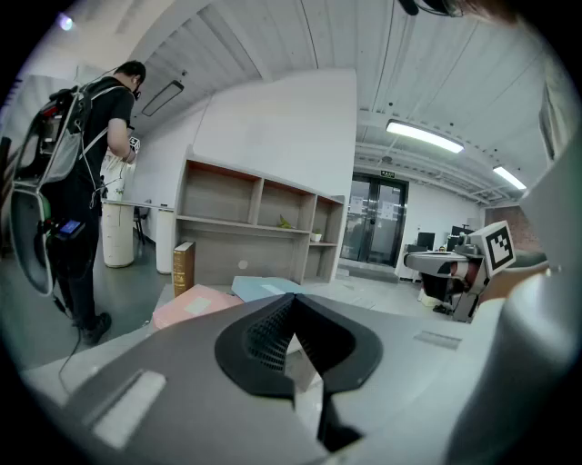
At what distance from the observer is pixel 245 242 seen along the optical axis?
0.678 m

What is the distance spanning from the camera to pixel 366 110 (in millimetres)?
1520

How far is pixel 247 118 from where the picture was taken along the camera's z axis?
1202 millimetres

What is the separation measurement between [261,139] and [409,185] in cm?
398.1

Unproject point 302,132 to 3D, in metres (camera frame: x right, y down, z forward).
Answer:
(0.087, -0.864, 1.058)

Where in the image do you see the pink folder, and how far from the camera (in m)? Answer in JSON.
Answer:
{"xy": [196, 305], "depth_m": 0.358}

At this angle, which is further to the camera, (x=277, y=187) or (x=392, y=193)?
(x=392, y=193)

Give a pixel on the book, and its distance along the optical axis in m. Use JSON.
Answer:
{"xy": [183, 266], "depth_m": 0.400}

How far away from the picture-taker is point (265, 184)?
67.2cm

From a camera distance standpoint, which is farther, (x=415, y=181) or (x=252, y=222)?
(x=415, y=181)

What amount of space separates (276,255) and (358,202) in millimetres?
3463

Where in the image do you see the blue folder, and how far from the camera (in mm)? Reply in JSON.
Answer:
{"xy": [265, 287], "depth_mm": 502}

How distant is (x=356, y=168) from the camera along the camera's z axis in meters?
3.234

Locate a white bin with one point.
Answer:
(119, 231)

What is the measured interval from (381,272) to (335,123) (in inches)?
138.56

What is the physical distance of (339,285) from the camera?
34.81 inches

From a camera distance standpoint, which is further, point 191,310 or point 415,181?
point 415,181

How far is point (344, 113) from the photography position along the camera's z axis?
3.135 feet

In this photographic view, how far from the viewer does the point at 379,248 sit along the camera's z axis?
11.064 feet

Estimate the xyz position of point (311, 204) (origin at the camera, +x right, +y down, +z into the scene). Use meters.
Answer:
(0.104, -0.138, 0.741)

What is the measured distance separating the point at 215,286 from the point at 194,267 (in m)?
0.141
